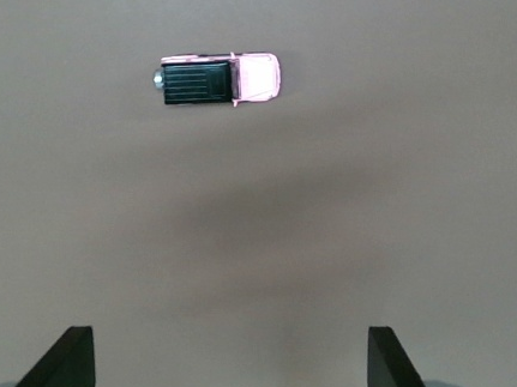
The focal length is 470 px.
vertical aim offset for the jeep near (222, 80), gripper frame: Up: 4.5 inches
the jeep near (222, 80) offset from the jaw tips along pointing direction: 12.9 inches
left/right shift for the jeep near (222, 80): Left: 1.2 inches
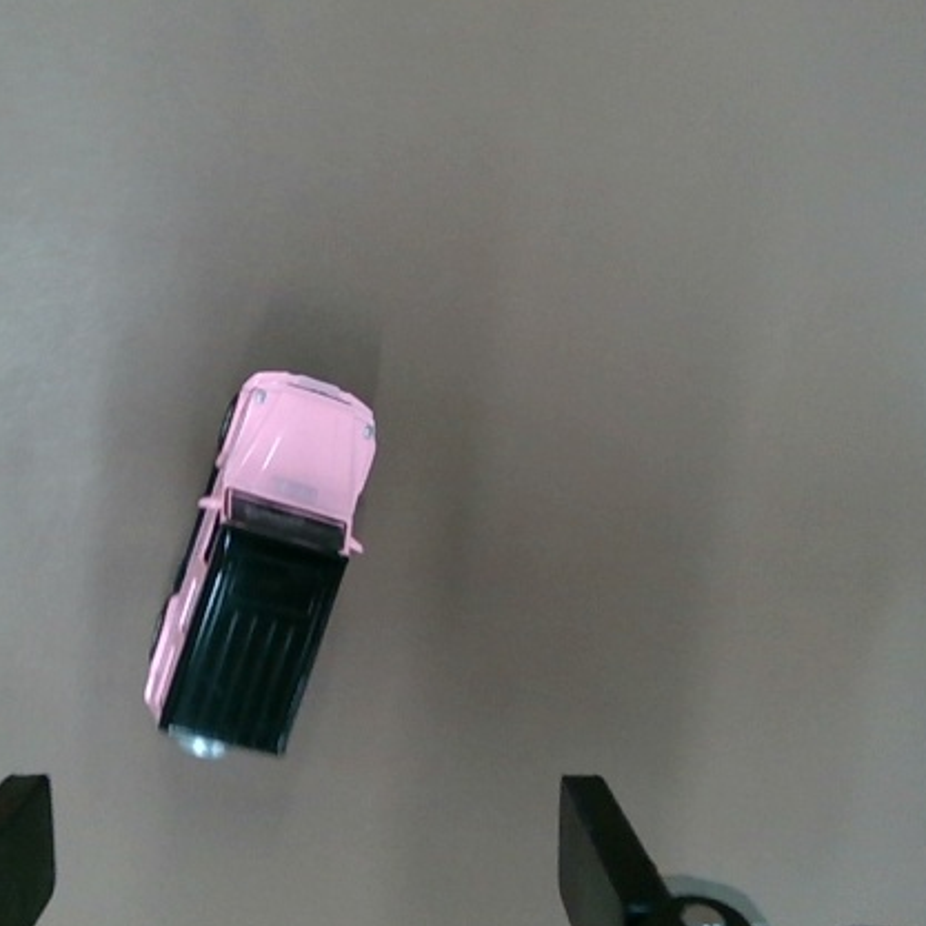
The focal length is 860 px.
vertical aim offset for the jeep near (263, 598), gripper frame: Up: 0.4 inches
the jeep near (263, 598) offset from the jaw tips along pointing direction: 4.4 inches
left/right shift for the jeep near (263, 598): Left: 0.8 inches
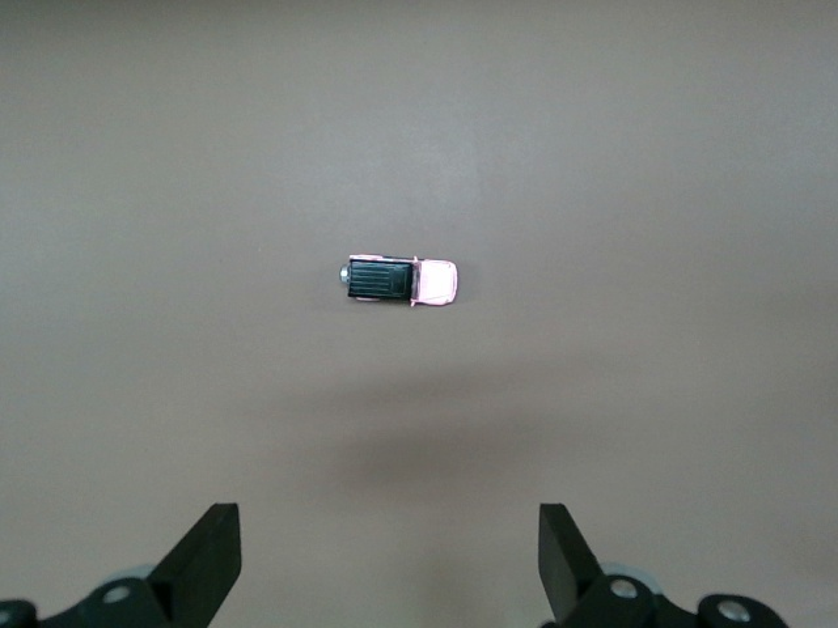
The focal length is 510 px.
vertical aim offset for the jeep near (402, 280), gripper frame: Up: 2.8 inches
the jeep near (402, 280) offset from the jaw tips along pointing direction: 16.2 inches
